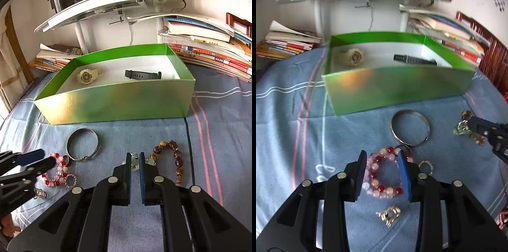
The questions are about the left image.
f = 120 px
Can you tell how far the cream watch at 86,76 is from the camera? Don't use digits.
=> twenty-nine centimetres
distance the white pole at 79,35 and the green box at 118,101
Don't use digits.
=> forty-eight centimetres
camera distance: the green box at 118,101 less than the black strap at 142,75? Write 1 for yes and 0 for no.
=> 1
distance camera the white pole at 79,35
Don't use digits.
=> thirty-nine centimetres
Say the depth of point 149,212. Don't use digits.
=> eleven centimetres
